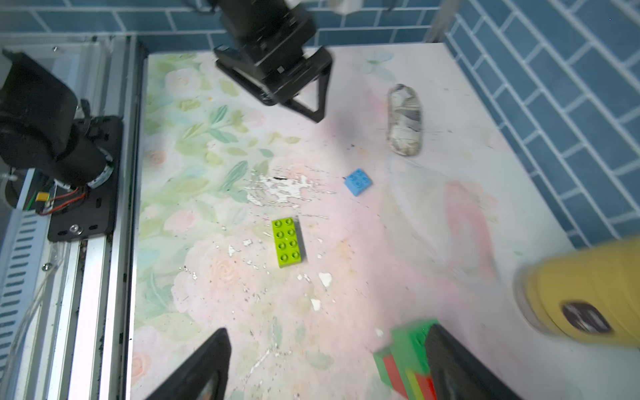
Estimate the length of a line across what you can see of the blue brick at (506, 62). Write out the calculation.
Physical size ≈ 19.2 cm
Opposite edges: (480, 26), (530, 94)
Apparent size = √((530 - 480)² + (94 - 26)²) = 84 px
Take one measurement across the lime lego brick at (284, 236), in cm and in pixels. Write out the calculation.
Physical size ≈ 6.5 cm
Opposite edges: (281, 219), (290, 264)
Apparent size = √((290 - 281)² + (264 - 219)²) = 46 px
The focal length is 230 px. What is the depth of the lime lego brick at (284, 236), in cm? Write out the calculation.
Depth = focal length · physical size / apparent size = 230 · 6.5 / 46 = 32.5 cm
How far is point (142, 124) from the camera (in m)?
0.403
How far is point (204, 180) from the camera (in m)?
0.370
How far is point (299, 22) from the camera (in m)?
0.189
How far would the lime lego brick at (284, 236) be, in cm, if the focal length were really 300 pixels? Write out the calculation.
Depth = focal length · physical size / apparent size = 300 · 6.5 / 46 = 42.4 cm
